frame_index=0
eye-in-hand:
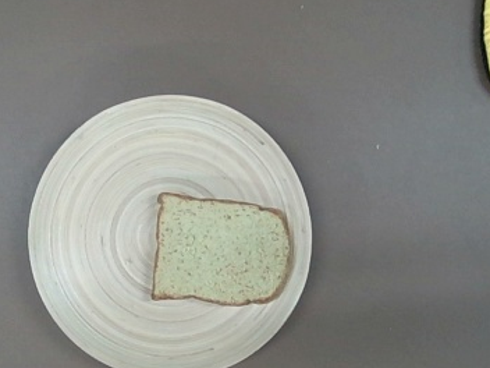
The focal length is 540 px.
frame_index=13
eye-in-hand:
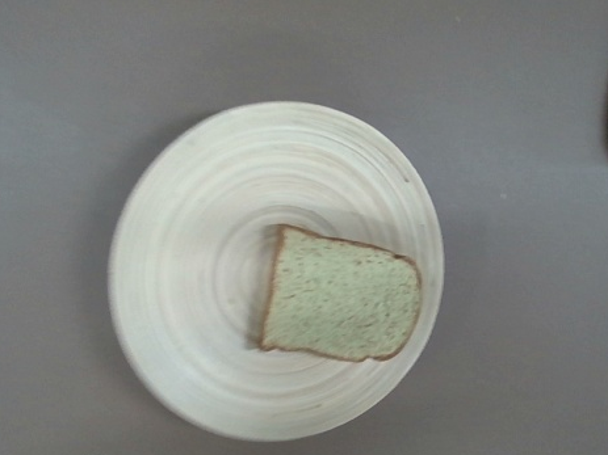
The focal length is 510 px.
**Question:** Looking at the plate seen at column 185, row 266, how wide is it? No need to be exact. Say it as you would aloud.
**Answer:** Thirty centimetres.

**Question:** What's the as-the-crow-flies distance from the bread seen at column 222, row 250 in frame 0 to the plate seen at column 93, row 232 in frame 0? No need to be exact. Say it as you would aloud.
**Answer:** Fourteen centimetres.

